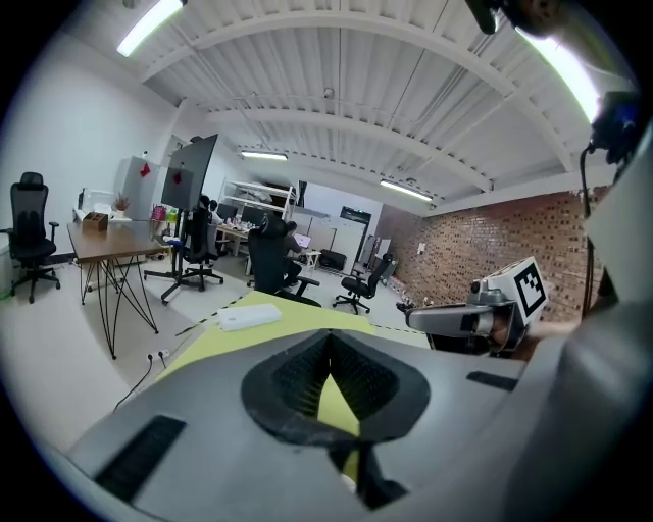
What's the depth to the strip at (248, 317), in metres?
0.46 m
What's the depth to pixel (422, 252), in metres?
3.68 m
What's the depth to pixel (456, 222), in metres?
2.64 m
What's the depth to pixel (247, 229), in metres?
2.88 m
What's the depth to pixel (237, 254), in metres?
3.66 m
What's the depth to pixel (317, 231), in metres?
4.98 m
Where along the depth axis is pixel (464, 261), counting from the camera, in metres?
2.22 m
